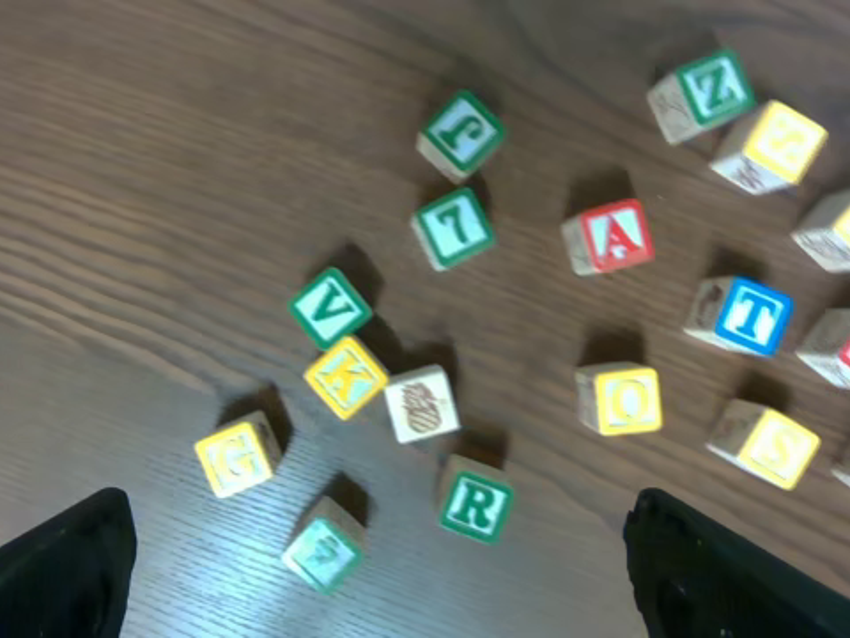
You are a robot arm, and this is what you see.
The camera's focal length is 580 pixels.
Robot, how far are your fingertips from the yellow cube at [346, 378]? Reply in plain English.
Answer:
Something like 18.4 cm.
left or right for the block at [771, 144]
Reply in plain English.
Answer:
Going by the photo, right.
Question for the scene: gripper goes 30 cm ahead in its facing direction — is the red-edged cube at [606, 233] still beyond it?
Answer:
no
please estimate depth for the block at [771, 144]
Reply in plain English.
Answer:
27.2 cm or so.
The red-edged cube at [606, 233]: left or right of the hand? Reply in plain English.
Answer:
Confirmed: right.
